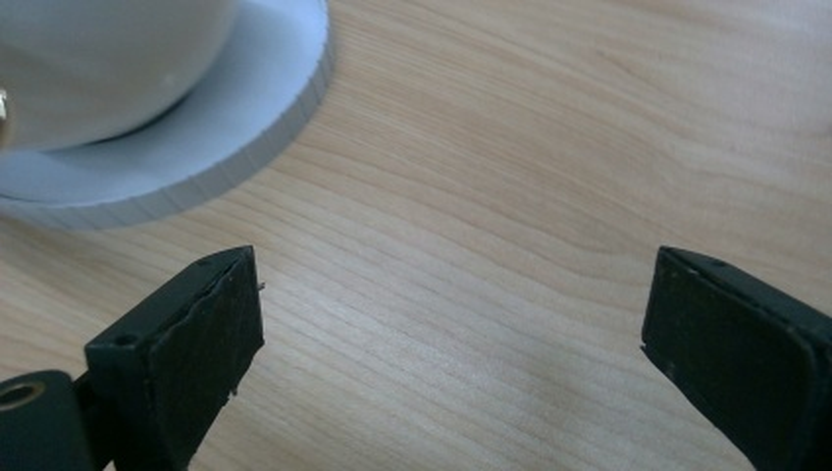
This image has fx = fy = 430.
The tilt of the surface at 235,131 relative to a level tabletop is 1°.
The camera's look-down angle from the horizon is 63°.
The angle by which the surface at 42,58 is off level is 84°.
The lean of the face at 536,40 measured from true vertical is 90°.
